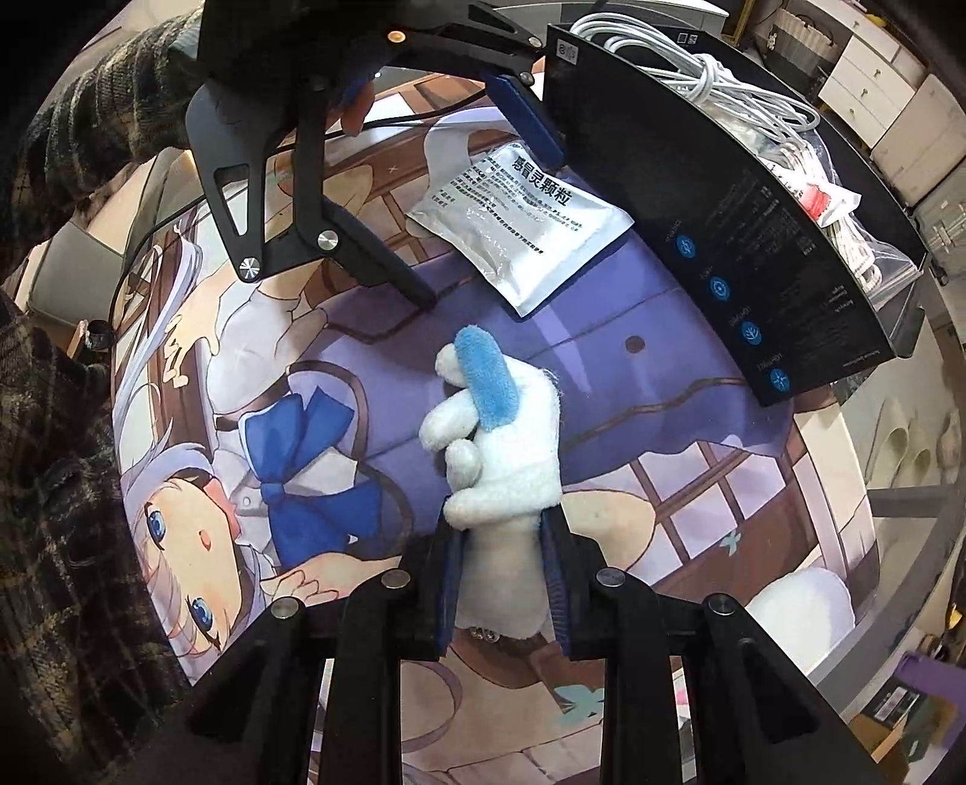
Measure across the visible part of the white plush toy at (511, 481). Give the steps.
Real span ≈ 3.2 cm
Edge pixels: (447, 483), (560, 480)
Apparent span = √((560 - 447)² + (483 - 480)²) = 113 px
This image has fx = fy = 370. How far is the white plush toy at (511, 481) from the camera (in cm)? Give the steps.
Depth = focal length · real span / apparent span = 370 · 3.2 / 113 = 10.5 cm
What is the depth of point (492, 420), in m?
0.105
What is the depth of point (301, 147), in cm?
8.5
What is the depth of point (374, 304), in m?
0.131
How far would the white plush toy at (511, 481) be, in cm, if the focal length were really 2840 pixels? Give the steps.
Depth = focal length · real span / apparent span = 2840 · 3.2 / 113 = 80.4 cm
